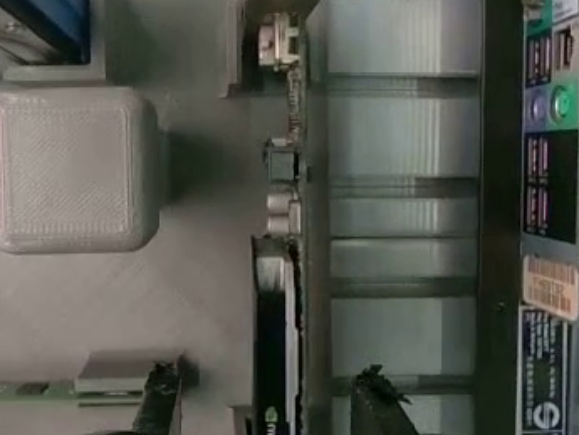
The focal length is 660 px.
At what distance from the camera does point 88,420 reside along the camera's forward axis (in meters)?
0.252

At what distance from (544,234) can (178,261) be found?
0.133m

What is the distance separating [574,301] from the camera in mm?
220

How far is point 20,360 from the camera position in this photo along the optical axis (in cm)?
25.0

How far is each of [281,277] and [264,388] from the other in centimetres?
3.1

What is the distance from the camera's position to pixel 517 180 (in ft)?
0.835

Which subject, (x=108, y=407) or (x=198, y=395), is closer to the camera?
(x=108, y=407)

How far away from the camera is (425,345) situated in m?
0.272

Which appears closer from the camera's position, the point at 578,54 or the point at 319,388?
the point at 578,54

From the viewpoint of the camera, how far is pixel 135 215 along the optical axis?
114 millimetres

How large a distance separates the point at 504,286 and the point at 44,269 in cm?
17.5

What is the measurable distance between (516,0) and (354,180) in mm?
89

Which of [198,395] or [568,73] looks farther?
[198,395]

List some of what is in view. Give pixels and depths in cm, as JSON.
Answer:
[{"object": "gpu", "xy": [281, 366], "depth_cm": 18.5}]

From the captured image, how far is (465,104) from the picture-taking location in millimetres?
266

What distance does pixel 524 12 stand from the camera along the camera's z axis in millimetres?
248

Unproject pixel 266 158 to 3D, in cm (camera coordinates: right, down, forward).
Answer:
(-0.7, -1.8, 19.8)

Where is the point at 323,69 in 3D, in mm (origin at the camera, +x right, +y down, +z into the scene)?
(13, -58, 257)
